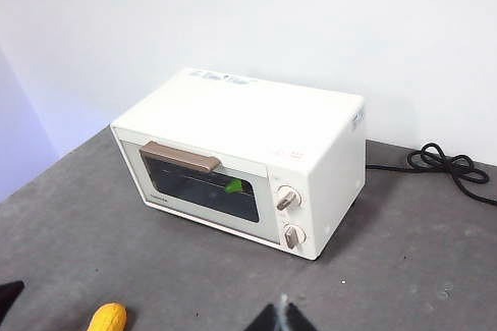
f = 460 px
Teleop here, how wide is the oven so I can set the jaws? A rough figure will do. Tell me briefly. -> 26cm
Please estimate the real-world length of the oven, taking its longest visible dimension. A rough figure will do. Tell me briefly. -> Around 42cm, longest side.
